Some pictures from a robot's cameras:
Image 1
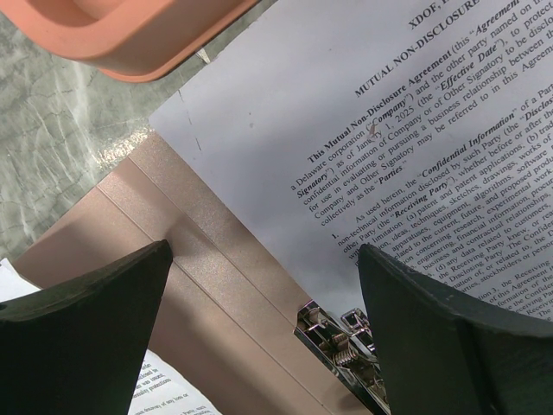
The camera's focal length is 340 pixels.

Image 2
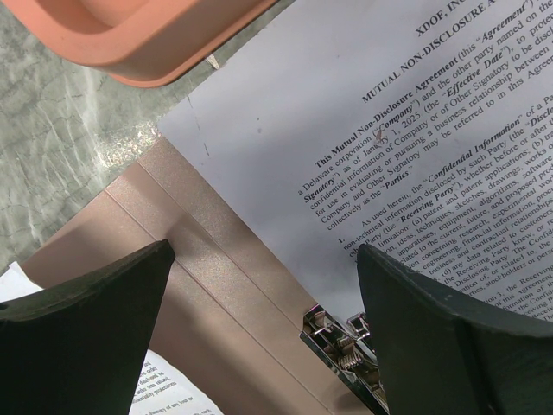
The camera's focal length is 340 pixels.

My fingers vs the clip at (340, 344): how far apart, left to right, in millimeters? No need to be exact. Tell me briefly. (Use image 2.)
Roughly 38 mm right for the clip at (340, 344).

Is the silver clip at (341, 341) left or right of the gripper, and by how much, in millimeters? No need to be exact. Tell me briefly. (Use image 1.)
Roughly 39 mm right.

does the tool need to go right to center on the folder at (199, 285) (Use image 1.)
no

